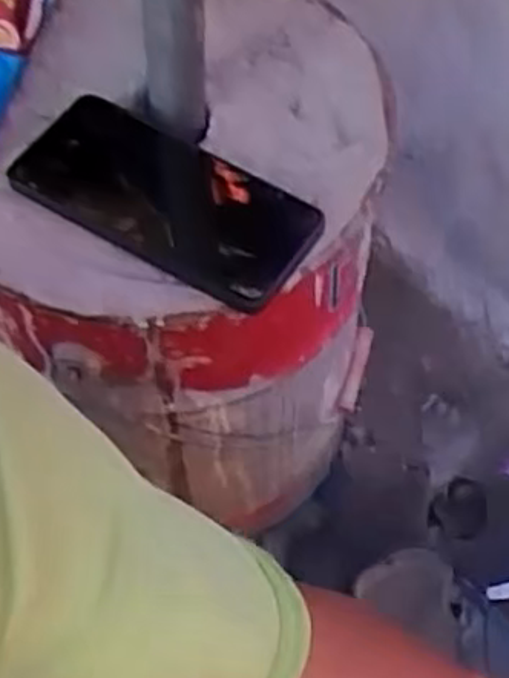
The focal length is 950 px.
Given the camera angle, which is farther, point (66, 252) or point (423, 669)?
point (66, 252)

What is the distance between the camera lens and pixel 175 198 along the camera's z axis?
0.56 m

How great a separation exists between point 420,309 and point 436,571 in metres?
0.25

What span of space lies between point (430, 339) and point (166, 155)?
0.39 meters

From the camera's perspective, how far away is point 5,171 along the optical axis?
56.3 cm

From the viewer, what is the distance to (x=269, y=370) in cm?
59.7

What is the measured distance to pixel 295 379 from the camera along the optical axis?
626mm

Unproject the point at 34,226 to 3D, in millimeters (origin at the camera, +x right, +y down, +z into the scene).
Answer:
(-120, -60, 552)

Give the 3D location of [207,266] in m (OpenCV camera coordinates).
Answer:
(-0.024, -0.038, 0.526)

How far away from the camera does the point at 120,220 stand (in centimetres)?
54.8

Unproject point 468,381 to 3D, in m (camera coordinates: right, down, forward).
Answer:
(0.196, 0.038, 0.864)

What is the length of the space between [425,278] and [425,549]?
0.25 metres

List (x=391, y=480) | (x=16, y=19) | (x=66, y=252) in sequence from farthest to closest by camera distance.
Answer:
(x=391, y=480), (x=16, y=19), (x=66, y=252)

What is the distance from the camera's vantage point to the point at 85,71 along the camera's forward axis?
0.62m

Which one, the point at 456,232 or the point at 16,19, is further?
the point at 456,232

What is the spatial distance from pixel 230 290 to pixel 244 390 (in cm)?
10.8

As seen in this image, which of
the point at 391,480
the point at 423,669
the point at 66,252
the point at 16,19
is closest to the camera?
the point at 423,669

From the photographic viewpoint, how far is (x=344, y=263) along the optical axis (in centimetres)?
58.3

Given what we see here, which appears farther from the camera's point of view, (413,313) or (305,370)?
(413,313)

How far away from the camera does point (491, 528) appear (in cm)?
83.6

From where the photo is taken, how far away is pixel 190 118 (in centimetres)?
59.1

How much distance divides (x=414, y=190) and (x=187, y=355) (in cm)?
41.8

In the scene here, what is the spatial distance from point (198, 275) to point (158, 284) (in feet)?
0.07
